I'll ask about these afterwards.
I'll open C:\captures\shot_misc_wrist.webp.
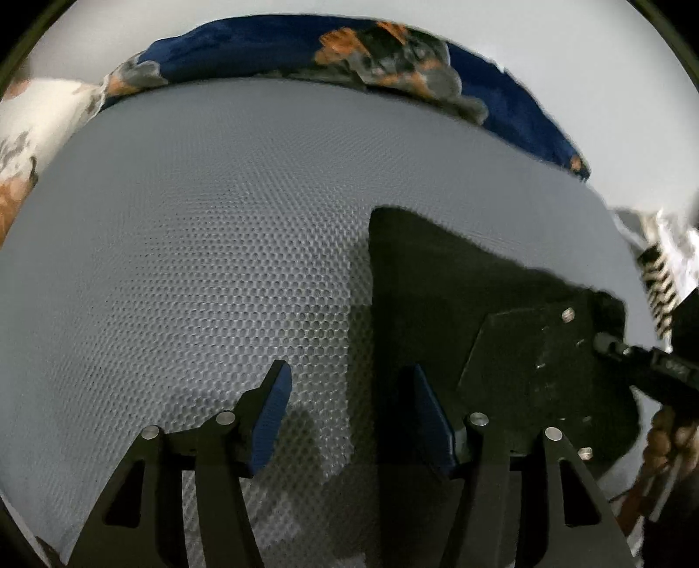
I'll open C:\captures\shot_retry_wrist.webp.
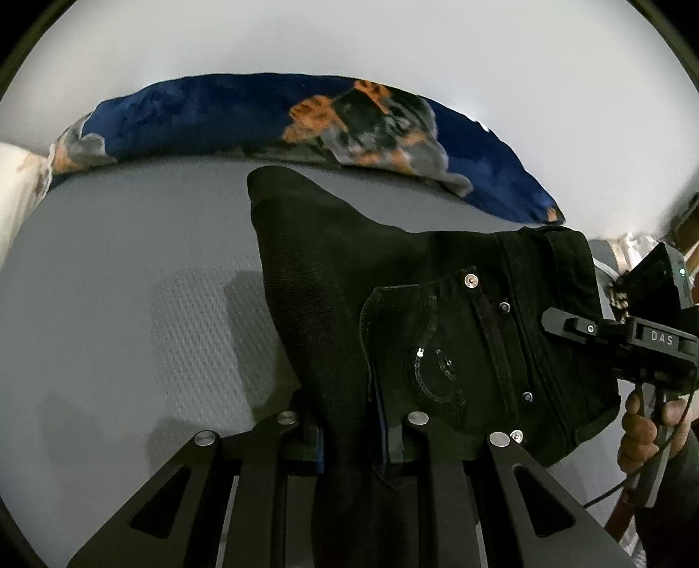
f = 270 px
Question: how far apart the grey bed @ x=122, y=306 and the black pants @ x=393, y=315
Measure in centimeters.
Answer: 21cm

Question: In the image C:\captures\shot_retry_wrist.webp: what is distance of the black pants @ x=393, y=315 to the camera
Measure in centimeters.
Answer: 14cm

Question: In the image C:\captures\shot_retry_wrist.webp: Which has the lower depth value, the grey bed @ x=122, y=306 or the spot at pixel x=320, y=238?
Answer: the spot at pixel x=320, y=238

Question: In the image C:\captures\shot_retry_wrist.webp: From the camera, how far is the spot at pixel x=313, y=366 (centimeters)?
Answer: 11cm

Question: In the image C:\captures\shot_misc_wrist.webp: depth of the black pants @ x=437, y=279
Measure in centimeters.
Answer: 15cm

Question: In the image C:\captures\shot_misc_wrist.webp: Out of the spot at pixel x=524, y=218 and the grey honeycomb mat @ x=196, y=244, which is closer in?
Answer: the grey honeycomb mat @ x=196, y=244

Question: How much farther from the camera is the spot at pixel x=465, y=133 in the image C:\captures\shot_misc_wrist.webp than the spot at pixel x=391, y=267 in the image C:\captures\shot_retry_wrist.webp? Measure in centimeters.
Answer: 18cm

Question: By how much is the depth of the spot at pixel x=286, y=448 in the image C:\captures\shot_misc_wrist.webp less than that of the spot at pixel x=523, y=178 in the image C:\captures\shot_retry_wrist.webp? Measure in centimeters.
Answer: 27cm

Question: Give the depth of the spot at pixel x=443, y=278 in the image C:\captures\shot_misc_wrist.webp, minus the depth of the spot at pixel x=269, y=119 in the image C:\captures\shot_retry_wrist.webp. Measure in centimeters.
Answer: -11cm

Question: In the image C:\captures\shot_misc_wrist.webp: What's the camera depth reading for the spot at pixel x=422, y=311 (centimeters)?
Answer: 14cm

